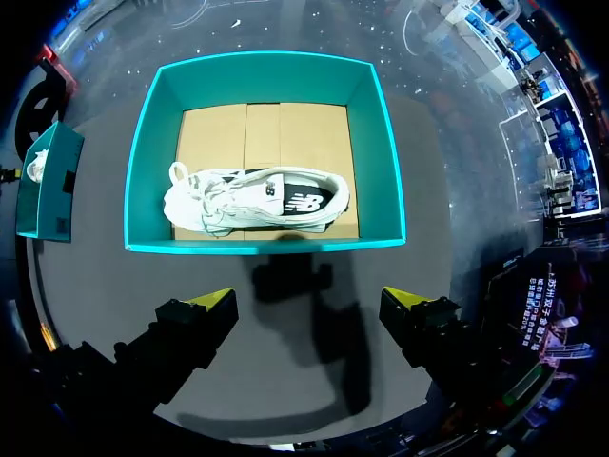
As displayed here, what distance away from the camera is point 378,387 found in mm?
359

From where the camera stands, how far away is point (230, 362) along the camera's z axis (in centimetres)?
31.3

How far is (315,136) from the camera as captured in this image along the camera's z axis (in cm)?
37.0

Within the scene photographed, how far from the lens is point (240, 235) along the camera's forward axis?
13.25 inches

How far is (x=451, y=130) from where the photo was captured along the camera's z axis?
1.400m

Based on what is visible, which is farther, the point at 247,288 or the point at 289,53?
the point at 247,288

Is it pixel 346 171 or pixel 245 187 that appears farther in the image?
pixel 346 171

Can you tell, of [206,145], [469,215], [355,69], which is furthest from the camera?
[469,215]

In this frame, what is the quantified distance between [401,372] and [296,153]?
0.586 m

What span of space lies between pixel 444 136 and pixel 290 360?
6.309 ft

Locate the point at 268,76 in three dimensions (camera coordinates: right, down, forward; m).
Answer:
(-0.066, -0.249, 0.282)

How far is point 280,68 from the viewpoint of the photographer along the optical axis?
0.264 meters

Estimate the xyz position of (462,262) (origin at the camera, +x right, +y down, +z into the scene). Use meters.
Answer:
(1.338, 0.361, 1.321)

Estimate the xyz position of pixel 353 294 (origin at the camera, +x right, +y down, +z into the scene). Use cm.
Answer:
(9.1, 14.4, 36.6)

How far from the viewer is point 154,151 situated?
0.800 ft

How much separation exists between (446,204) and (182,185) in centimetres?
56.6

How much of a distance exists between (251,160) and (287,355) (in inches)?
15.04

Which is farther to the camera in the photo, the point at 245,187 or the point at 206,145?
the point at 206,145

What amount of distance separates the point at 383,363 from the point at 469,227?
5.342 ft

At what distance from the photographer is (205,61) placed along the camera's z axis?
21.6cm

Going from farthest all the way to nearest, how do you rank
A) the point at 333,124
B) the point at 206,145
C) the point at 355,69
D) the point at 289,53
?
1. the point at 333,124
2. the point at 206,145
3. the point at 355,69
4. the point at 289,53

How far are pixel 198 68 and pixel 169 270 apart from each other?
1.200 feet

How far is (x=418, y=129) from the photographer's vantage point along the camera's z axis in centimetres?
43.1
